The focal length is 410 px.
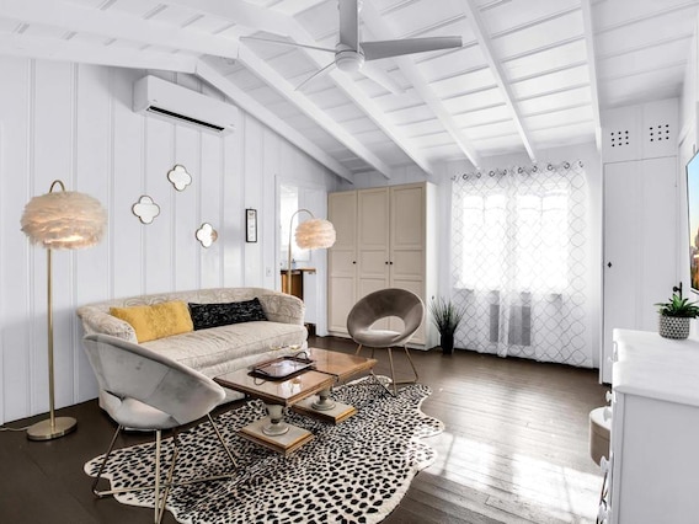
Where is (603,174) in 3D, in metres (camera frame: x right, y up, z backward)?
(2.45, 0.85, -4.02)

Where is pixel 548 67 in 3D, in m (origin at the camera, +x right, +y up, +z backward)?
(1.64, 1.61, -3.41)

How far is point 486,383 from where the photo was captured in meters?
4.01

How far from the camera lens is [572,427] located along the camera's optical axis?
9.90ft

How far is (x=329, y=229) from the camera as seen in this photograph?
468cm

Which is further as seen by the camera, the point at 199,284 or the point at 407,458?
the point at 199,284

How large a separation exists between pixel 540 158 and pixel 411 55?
2323 mm

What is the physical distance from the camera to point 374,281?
561cm

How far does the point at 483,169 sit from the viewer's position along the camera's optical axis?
529cm

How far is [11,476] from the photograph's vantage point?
7.23 feet

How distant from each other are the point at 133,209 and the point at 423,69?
9.71 feet

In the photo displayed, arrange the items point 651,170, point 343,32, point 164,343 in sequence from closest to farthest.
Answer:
point 343,32 < point 164,343 < point 651,170

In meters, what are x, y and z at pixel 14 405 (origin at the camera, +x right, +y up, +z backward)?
(-2.54, -1.09, -2.98)

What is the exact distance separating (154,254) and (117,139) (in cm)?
110

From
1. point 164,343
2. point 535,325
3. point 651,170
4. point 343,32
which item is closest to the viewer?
point 343,32

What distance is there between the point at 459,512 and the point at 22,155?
12.5 ft

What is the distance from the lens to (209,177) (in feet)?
14.4

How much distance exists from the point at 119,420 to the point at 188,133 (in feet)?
10.2

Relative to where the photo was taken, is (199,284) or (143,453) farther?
(199,284)

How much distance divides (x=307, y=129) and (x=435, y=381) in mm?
3388

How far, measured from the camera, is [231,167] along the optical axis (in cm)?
463

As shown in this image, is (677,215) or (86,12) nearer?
(86,12)

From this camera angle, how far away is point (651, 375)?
130 cm
